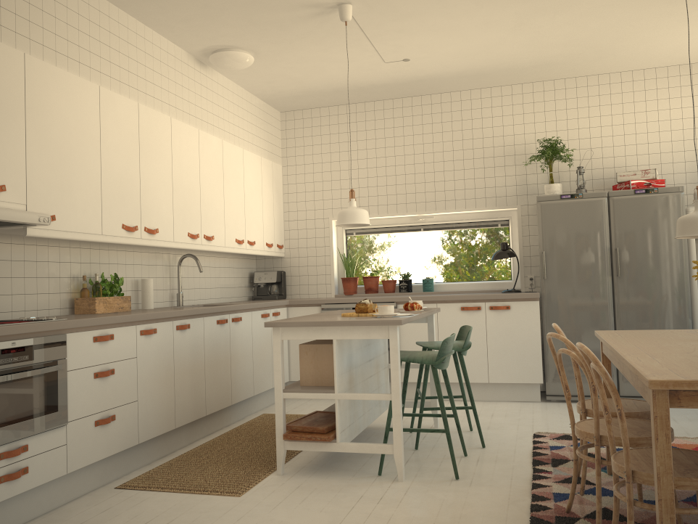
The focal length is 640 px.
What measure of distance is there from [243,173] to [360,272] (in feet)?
5.37

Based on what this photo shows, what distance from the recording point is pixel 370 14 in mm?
4398

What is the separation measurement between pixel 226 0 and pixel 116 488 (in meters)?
3.00

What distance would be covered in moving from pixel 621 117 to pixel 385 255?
8.39 ft

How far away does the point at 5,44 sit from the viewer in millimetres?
3211

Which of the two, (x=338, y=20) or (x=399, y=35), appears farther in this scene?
(x=399, y=35)

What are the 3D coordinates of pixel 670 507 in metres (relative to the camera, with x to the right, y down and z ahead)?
(0.94, 0.72, 1.89)

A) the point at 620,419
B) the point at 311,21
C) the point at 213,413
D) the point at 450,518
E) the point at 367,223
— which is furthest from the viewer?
the point at 213,413

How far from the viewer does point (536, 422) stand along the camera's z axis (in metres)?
4.74

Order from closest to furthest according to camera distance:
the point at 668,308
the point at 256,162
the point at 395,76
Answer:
the point at 668,308, the point at 395,76, the point at 256,162

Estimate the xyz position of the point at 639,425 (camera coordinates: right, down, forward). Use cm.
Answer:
(124, 70, 275)

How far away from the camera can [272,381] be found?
224 inches

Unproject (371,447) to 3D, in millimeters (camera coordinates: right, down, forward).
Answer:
(122, 1004, 3496)

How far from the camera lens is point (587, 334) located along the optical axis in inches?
212

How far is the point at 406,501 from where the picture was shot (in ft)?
10.3

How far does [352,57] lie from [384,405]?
2763 mm

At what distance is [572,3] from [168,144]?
296cm

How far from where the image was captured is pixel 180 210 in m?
4.75

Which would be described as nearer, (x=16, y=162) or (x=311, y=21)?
(x=16, y=162)

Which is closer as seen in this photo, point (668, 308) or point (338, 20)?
point (338, 20)

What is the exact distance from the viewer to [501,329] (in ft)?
18.2

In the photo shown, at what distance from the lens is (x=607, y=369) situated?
3.42 m

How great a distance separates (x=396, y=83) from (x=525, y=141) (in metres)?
1.34
